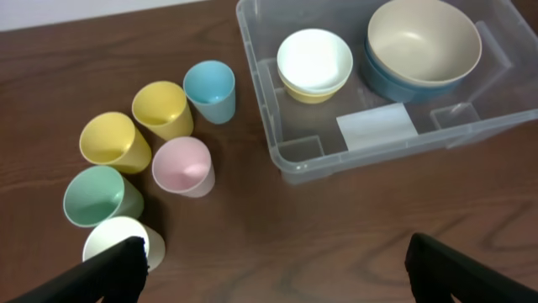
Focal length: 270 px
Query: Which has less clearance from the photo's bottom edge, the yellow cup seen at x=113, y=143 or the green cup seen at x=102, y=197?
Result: the green cup
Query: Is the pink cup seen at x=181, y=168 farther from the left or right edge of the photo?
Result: right
